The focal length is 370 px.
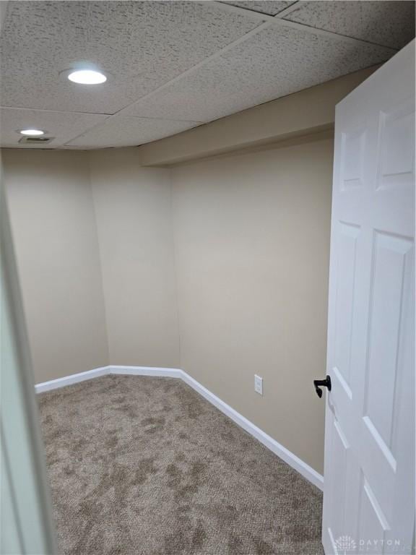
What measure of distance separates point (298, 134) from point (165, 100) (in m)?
0.68

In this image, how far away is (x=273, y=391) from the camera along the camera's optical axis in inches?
96.0

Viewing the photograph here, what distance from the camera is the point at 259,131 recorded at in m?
1.98

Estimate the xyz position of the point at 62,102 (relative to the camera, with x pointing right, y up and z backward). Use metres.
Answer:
(-0.64, 0.77, -1.64)

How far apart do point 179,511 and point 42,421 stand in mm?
1507

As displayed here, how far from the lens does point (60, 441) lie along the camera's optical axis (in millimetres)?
2670

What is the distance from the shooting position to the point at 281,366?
2.34m

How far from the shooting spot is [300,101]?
172 centimetres

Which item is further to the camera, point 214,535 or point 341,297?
point 214,535

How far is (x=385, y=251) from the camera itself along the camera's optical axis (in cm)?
105

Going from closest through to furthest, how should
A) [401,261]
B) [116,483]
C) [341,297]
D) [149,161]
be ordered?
[401,261], [341,297], [116,483], [149,161]

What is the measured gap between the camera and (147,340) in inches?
139

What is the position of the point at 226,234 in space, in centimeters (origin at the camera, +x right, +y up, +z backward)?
(13, 30, -264)

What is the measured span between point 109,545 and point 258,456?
1016mm

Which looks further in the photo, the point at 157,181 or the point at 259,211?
the point at 157,181

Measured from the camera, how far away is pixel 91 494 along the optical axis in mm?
2172

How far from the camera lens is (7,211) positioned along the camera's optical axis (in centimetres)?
39

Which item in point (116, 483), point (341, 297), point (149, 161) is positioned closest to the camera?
point (341, 297)

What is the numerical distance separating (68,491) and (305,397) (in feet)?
4.94

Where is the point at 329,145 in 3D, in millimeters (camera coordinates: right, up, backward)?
(591, 640, -1813)

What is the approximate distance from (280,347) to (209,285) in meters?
0.83

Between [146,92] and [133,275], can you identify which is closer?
[146,92]

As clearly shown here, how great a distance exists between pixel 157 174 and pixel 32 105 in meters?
1.58
